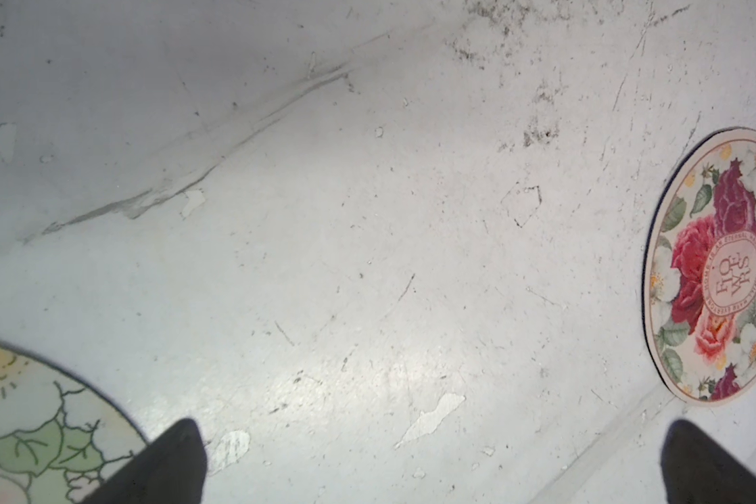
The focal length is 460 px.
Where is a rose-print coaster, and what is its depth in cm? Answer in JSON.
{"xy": [723, 256], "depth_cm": 31.0}
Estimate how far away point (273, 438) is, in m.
0.187
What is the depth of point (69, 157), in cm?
15.0
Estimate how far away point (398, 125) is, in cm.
20.0
